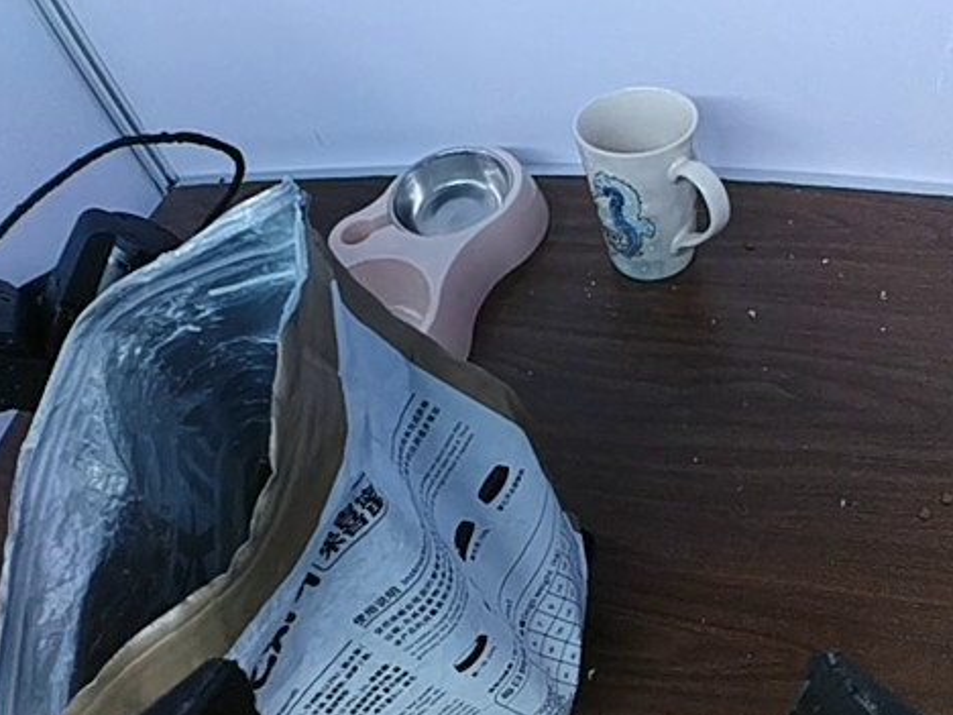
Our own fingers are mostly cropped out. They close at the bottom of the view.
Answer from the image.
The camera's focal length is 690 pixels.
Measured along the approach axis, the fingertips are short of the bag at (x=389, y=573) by 10 centimeters.
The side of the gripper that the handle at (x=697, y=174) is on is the right.
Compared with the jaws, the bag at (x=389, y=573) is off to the left.
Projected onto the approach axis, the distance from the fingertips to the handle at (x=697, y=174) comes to 40 centimeters.
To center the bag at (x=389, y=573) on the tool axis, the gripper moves 4 centimeters left and 7 centimeters down.
